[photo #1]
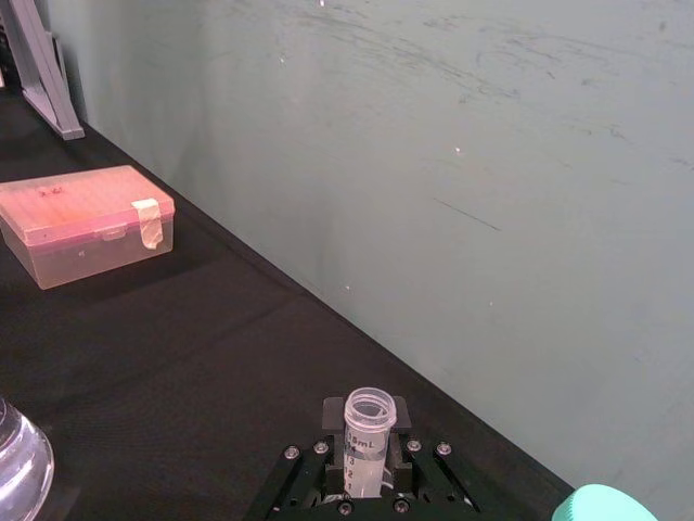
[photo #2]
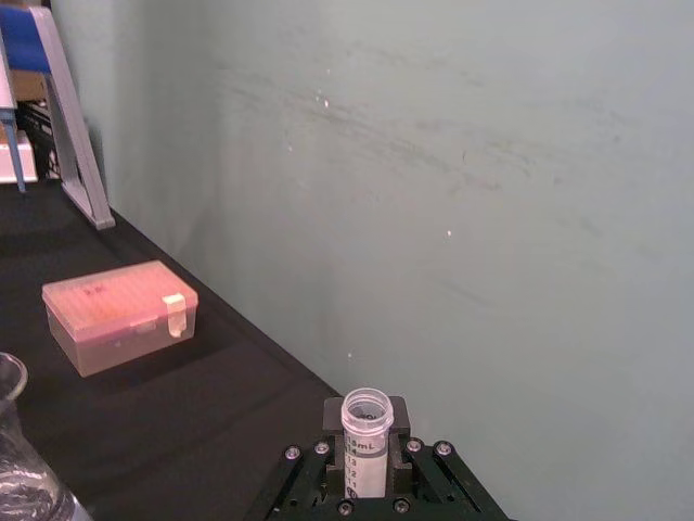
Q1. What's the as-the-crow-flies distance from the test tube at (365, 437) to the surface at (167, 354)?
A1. 34.9 cm

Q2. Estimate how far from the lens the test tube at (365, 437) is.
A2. 14.0 cm

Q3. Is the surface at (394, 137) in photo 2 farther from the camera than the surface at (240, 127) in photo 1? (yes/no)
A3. No

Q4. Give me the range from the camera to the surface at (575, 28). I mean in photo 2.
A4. 51.8 cm

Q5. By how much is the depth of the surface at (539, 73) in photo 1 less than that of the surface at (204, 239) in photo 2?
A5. 67.2 cm

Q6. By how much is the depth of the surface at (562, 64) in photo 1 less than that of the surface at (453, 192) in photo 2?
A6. 16.8 cm

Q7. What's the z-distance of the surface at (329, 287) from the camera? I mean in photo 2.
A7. 91.4 cm

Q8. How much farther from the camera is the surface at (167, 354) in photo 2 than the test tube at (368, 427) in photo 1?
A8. 29.1 cm

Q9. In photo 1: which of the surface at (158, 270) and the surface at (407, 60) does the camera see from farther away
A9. The surface at (407, 60)

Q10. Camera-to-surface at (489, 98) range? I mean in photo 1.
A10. 57.8 cm

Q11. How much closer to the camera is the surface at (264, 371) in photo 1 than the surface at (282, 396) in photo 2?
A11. 9.2 cm

